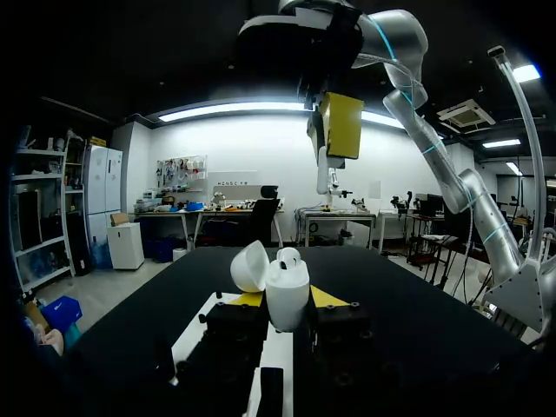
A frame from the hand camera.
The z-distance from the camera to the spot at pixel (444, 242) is 0.73 m.
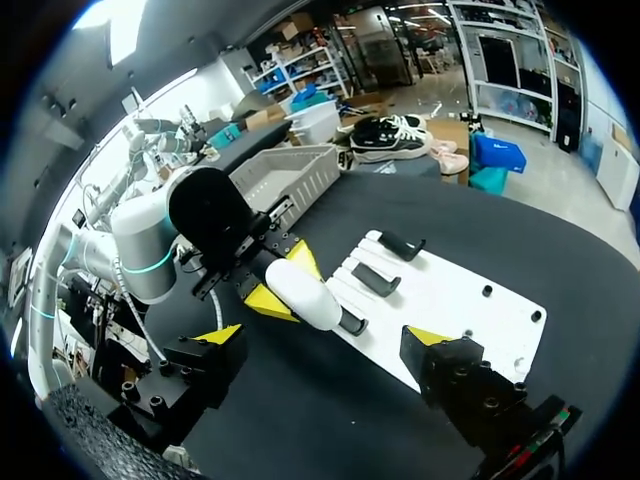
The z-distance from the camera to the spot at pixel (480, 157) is 0.87 m.
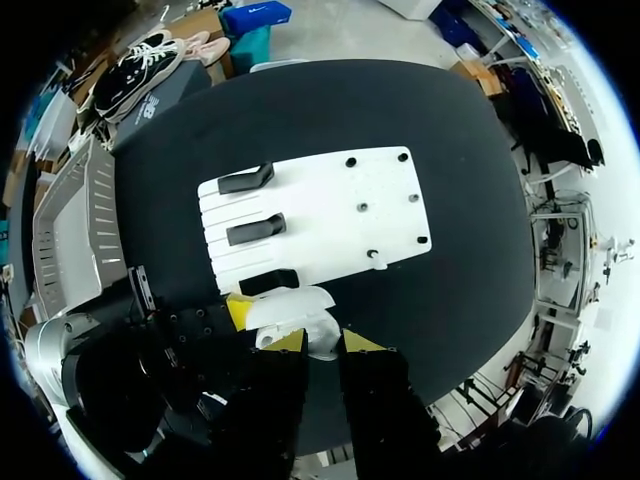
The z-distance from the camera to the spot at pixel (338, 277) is 0.26 m.
